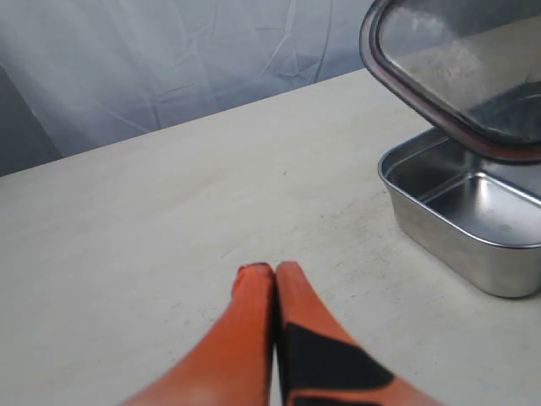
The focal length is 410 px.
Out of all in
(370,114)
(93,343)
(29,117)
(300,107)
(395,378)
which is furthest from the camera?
(29,117)

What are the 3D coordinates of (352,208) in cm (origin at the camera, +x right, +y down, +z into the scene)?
(8.3, 2.5, 41.7)

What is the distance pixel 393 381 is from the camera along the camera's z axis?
0.064 meters

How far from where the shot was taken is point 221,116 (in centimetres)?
68.4

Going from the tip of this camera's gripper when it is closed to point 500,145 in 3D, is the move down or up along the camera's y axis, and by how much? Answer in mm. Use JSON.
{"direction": "up", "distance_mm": 55}

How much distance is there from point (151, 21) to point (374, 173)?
434 mm

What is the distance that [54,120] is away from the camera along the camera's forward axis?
720 mm

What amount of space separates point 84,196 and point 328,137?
33.7 cm

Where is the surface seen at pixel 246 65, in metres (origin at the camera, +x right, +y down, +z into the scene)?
(-0.040, -0.205, 0.722)

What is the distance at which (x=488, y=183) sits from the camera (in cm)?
39.8

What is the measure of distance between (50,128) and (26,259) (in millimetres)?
323

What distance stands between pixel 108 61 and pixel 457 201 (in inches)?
22.25

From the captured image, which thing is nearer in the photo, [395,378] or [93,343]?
[395,378]

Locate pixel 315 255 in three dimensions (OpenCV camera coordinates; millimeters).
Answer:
(42, 65, 376)

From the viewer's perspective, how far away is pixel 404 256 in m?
0.351

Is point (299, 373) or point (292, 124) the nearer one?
point (299, 373)

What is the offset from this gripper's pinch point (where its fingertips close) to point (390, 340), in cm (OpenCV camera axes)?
(8.3, 7.8, 17.4)

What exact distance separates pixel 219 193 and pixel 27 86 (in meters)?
0.416

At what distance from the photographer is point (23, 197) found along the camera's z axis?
61.2 cm

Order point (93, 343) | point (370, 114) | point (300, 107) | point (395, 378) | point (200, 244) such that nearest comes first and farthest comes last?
1. point (395, 378)
2. point (93, 343)
3. point (200, 244)
4. point (370, 114)
5. point (300, 107)

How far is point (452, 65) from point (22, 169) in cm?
74.2

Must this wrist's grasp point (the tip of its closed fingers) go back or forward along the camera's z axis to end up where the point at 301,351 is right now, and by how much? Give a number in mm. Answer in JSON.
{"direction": "back", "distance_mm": 46}

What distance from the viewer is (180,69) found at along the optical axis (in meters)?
0.706

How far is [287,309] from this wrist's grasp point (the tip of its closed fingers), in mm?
31

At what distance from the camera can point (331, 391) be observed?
61 millimetres

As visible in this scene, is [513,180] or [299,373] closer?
[299,373]

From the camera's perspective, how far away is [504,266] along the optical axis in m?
0.266
